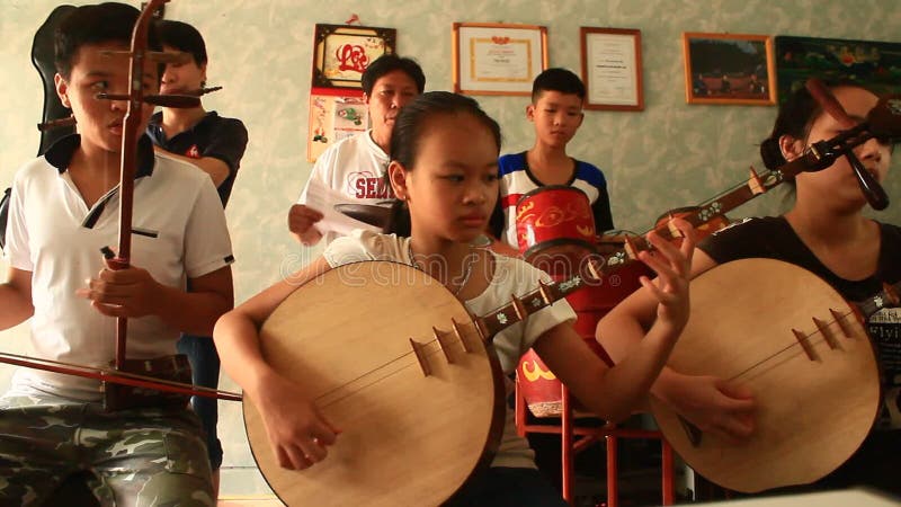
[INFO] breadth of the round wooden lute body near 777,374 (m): 0.4
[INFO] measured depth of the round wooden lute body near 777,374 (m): 1.6
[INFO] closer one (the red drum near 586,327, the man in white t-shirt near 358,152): red drum
